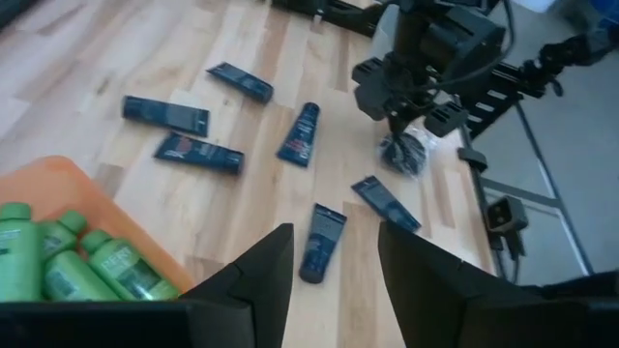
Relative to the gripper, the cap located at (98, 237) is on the left.
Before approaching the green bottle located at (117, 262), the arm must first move 18.4 cm to the left and 11.1 cm down.
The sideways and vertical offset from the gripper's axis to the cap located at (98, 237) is 20.6 cm to the left and 9.3 cm down.
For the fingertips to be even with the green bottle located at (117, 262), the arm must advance 13.8 cm.
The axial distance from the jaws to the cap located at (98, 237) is 15.1 cm.
